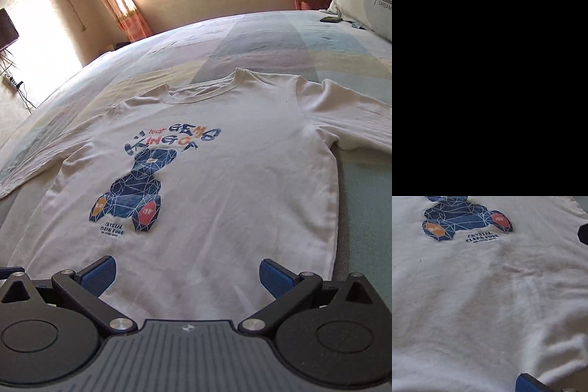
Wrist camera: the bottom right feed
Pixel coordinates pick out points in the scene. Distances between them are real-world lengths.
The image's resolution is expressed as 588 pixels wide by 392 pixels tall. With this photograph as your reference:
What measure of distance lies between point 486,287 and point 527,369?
7.6 centimetres

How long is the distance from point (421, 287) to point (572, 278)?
14.9 centimetres

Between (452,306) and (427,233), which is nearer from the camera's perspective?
(452,306)

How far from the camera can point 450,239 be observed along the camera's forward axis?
24.3 centimetres

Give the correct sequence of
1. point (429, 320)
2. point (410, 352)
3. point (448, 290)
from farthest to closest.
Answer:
point (448, 290)
point (429, 320)
point (410, 352)

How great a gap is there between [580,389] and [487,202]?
0.814 ft

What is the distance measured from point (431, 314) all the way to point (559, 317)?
0.339 feet

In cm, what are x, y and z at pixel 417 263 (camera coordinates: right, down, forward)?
(-6.1, -2.7, 20.8)

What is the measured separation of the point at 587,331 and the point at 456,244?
14.4 cm

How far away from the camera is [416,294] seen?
18.3 centimetres

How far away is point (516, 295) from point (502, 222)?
0.367 feet

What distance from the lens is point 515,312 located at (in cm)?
19.6

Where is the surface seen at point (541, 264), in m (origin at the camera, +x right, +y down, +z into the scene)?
(0.052, -0.029, 0.247)

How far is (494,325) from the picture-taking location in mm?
183

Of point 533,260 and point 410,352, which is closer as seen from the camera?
point 410,352

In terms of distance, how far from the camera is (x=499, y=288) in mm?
210

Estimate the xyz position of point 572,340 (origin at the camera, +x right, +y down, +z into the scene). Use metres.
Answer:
(0.065, 0.035, 0.188)

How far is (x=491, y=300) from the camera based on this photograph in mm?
199

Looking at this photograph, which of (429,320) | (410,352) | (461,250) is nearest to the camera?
(410,352)

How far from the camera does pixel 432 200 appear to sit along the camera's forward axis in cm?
29.5

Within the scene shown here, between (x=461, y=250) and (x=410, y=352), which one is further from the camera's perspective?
(x=461, y=250)

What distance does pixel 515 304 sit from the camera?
20.2cm

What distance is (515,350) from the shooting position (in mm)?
172
